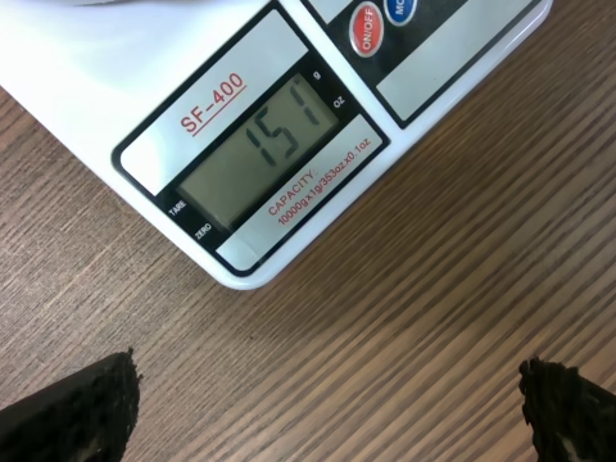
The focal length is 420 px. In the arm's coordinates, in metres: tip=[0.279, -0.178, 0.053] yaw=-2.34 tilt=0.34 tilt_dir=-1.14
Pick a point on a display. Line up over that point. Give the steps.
Display: pixel (276, 136)
Where the gripper would land: (317, 294)
Gap right in the picture ≈ -0.015 m
Gap up in the picture ≈ 0.058 m
Picture right, in the arm's axes = (cos(yaw), sin(yaw)) = (cos(-2.34), sin(-2.34)) = (-0.696, -0.718)
Picture up, in the arm's axes = (-sin(yaw), cos(yaw)) = (0.718, -0.696)
Move = gap right × picture right + gap up × picture up = -0.015 × (-0.696, -0.718) + 0.058 × (0.718, -0.696) = (0.052, -0.030) m
Target = tip + move = (0.279, -0.178) + (0.052, -0.030) = (0.331, -0.208) m
Length of the move = √(0.052² + (-0.030)²) = 0.060 m
Already lined up (within 0.02 m)? 0.060 ≥ 0.02, so no
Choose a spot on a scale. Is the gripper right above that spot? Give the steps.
Scale: pixel (239, 107)
Where the gripper would land: (317, 294)
Gap right in the picture ≈ -0.025 m
Gap up in the picture ≈ 0.066 m
Picture right, in the arm's axes = (cos(yaw), sin(yaw)) = (cos(-2.34), sin(-2.34)) = (-0.696, -0.718)
Picture up, in the arm's axes = (-sin(yaw), cos(yaw)) = (0.718, -0.696)
Move = gap right × picture right + gap up × picture up = -0.025 × (-0.696, -0.718) + 0.066 × (0.718, -0.696) = (0.065, -0.028) m
Target = tip + move = (0.279, -0.178) + (0.065, -0.028) = (0.344, -0.206) m
Length of the move = √(0.065² + (-0.028)²) = 0.071 m
Lined up (within 0.02 m)? 0.071 ≥ 0.02, so no
